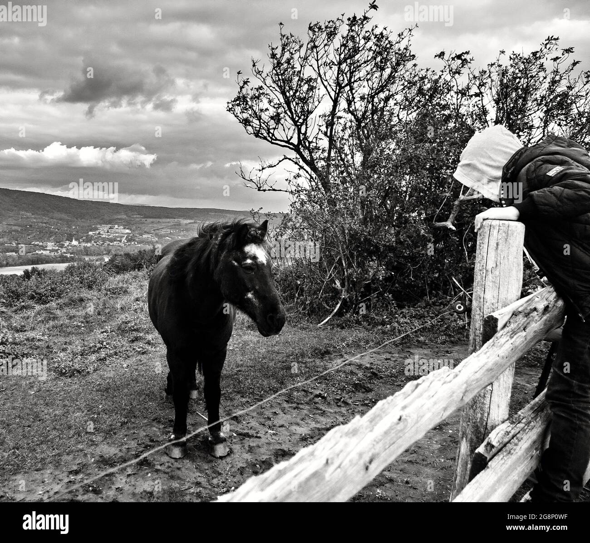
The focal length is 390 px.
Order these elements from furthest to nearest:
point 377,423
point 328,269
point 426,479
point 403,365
point 328,269 → point 403,365 → point 426,479 → point 377,423

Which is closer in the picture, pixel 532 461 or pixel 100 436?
pixel 532 461

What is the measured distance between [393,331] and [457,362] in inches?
59.9

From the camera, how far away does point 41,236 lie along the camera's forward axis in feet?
59.2

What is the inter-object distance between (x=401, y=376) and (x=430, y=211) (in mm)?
3880

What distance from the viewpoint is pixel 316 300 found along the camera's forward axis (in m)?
8.64

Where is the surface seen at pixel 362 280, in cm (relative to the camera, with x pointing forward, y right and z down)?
(833, 145, 19)

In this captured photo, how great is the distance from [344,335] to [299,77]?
6.85m

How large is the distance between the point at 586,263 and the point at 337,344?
502cm

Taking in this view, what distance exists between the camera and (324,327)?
811 cm

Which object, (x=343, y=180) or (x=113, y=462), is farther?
(x=343, y=180)

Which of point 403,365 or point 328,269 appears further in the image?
point 328,269

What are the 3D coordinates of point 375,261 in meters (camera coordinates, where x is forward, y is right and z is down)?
(8.30, 1.71, -0.22)

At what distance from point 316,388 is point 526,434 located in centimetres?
330

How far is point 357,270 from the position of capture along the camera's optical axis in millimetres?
8297

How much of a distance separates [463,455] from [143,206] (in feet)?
106

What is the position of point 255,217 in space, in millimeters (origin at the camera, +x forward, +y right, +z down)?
(9703, -977, -1355)

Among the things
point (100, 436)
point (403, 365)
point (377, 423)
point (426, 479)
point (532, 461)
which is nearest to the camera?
point (377, 423)

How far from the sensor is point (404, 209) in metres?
8.28

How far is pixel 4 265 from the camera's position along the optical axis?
13.0 meters

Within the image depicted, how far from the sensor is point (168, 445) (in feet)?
12.8

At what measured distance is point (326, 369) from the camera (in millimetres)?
6133

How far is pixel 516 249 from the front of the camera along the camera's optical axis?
2.47 m
